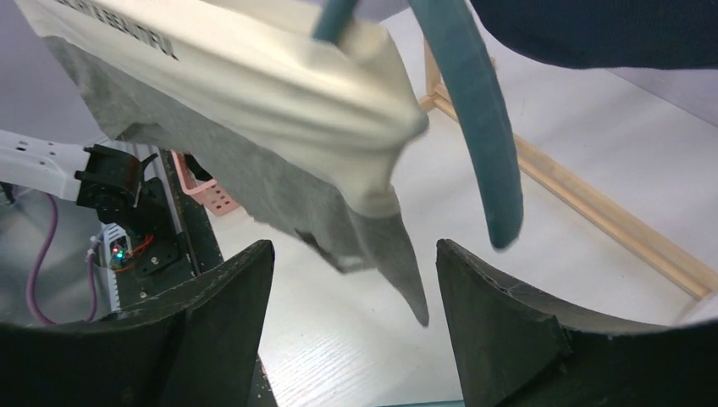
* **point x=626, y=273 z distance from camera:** 429 millimetres.
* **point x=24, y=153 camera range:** 442 millimetres.
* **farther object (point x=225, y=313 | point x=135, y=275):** Point x=135, y=275.
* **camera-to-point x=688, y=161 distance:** 494 millimetres.
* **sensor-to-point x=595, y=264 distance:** 442 millimetres.
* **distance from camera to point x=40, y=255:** 591 millimetres.
